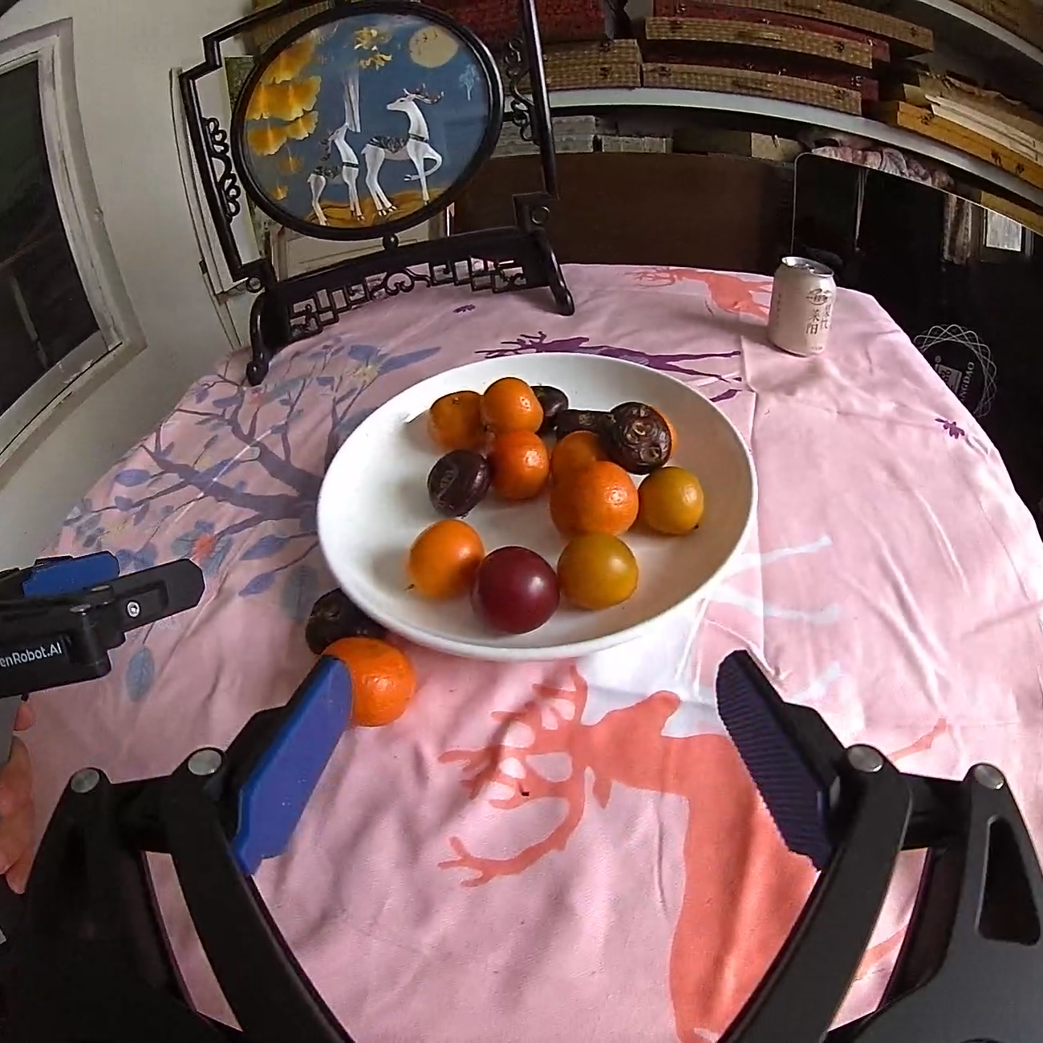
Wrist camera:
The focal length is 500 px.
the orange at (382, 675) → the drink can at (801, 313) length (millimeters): 452
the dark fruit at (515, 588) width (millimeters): 38
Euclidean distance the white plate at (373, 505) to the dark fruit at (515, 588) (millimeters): 132
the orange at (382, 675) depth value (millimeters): 191
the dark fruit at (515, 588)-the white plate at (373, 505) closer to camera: dark fruit
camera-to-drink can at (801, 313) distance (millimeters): 388
